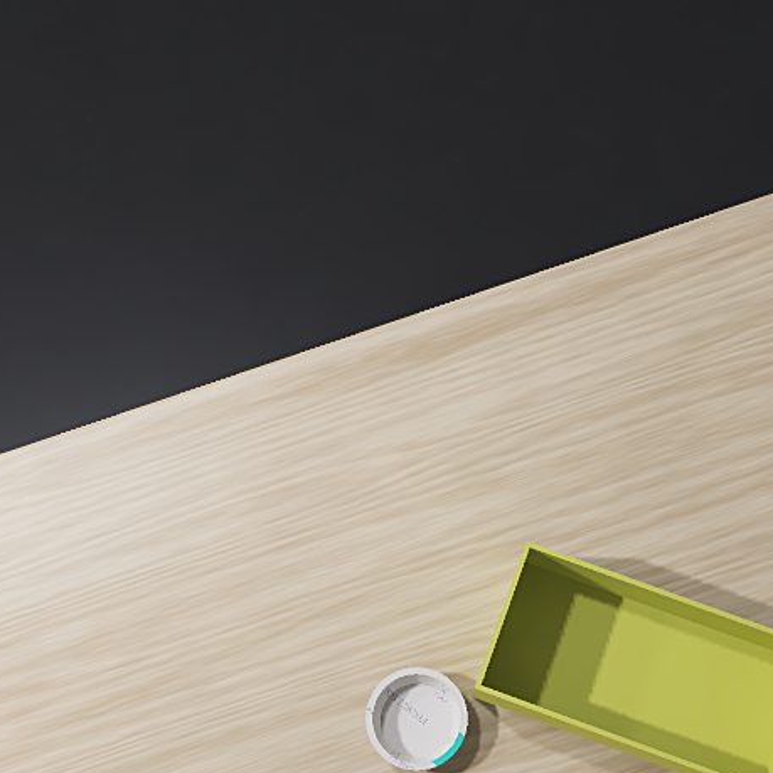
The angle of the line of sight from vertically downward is 14°.
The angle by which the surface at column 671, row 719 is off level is 0°.
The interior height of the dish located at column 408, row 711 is 0.011 meters.
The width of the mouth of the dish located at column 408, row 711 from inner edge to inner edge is 0.043 meters.
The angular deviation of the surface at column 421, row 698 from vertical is 90°.
